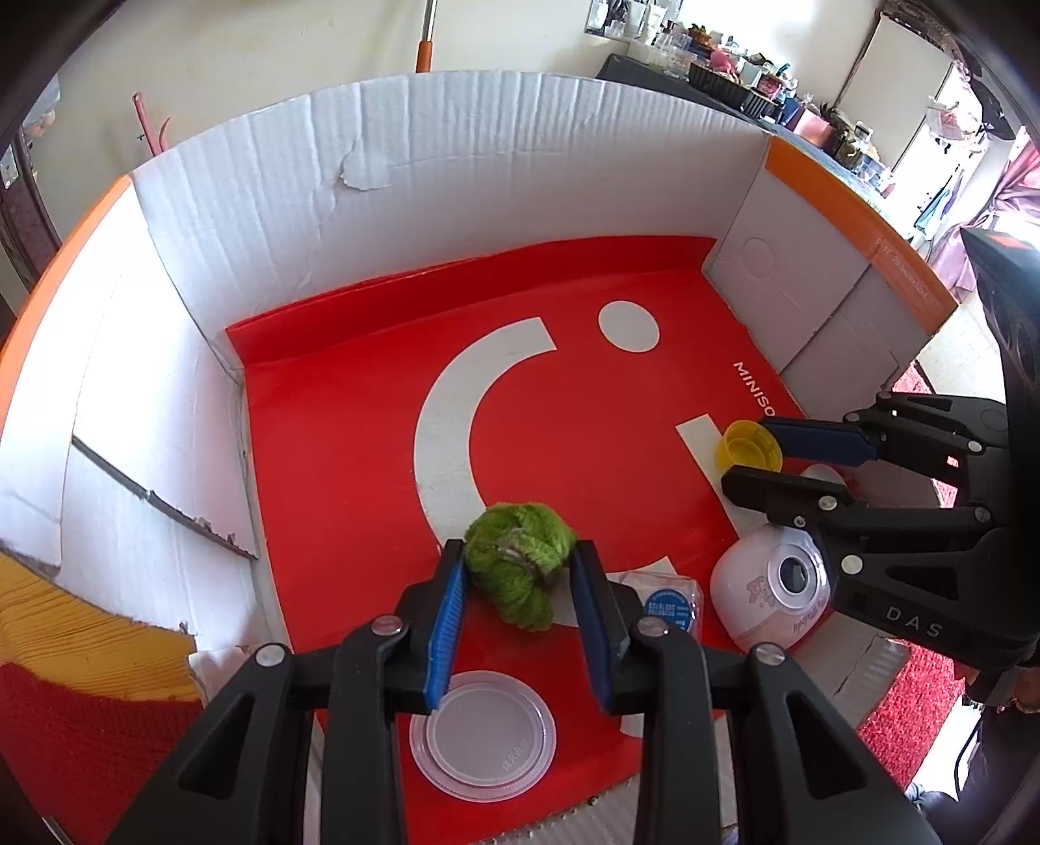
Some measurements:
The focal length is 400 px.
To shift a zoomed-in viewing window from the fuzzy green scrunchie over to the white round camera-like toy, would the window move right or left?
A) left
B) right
B
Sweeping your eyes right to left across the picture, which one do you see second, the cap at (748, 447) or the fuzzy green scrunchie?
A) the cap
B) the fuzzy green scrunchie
B
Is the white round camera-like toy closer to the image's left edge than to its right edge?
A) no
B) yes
A
